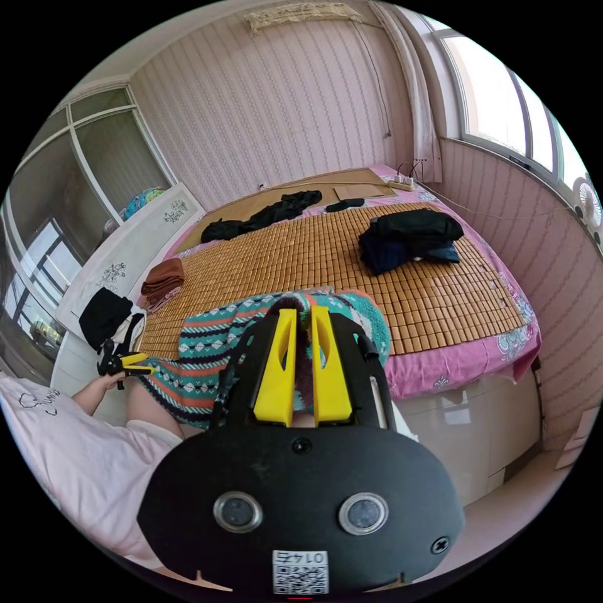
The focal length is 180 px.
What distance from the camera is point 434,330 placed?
0.435m

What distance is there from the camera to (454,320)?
1.394 feet

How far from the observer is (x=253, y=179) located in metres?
1.794

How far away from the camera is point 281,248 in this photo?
0.896 m

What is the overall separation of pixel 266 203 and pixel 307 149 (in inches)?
34.53

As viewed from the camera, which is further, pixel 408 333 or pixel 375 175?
pixel 375 175

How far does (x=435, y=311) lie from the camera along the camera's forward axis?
46.4cm

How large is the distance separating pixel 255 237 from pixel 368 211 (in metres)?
0.732

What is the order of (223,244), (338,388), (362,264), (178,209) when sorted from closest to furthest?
(338,388)
(362,264)
(223,244)
(178,209)

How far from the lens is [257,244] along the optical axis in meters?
1.000

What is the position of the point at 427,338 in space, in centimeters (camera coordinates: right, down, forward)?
(36.9, 9.4, 43.3)

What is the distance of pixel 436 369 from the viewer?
0.380 m

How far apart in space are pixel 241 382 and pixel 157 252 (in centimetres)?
200.0

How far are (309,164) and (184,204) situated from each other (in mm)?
1605

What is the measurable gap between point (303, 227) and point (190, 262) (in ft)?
2.930

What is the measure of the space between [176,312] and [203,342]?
401mm

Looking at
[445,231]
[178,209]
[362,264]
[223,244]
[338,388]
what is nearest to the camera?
[338,388]

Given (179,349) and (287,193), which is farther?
(287,193)

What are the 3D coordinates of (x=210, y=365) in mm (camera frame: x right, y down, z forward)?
(-328, 211, 561)

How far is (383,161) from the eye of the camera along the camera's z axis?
1538 millimetres

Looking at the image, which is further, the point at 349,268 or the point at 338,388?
the point at 349,268

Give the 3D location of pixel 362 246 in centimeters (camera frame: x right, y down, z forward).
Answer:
(25.3, -24.9, 68.5)

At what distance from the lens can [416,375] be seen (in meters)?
0.394
